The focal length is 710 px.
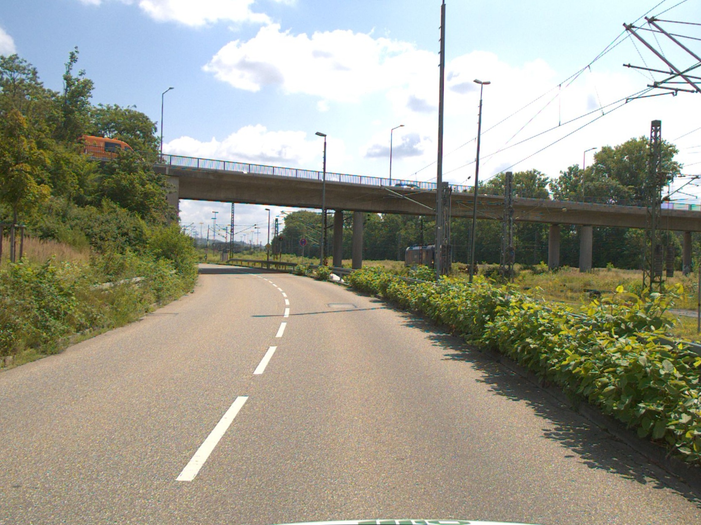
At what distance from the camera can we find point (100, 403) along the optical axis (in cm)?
748

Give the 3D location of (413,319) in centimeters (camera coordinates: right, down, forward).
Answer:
(159, 135, 1769)

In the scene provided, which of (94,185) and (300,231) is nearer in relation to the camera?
(94,185)

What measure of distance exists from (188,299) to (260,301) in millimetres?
3089

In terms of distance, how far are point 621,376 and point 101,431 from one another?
451cm

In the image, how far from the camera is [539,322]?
8.47 meters

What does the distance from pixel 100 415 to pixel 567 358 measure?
4774mm

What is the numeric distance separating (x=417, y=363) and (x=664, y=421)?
517cm

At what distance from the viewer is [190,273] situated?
1281 inches

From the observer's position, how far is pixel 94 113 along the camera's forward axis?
67.0m

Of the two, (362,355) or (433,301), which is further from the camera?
(433,301)

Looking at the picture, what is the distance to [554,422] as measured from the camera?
660cm

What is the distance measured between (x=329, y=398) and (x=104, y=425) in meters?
2.35

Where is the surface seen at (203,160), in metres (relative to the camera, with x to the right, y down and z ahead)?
(-11.95, -7.92, 57.91)

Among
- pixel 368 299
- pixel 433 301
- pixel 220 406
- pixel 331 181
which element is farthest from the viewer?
pixel 331 181

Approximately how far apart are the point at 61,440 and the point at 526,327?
554 cm

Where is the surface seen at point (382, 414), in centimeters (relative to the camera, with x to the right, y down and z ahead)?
(31, 142, 692)

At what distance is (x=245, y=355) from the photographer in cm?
1122

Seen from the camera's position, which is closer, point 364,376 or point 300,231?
point 364,376

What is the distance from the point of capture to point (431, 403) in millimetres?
7525

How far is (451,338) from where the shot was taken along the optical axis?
13.4 m

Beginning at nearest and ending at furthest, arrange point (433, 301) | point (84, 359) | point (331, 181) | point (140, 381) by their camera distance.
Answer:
point (140, 381) → point (84, 359) → point (433, 301) → point (331, 181)

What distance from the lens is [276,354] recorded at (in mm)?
11288
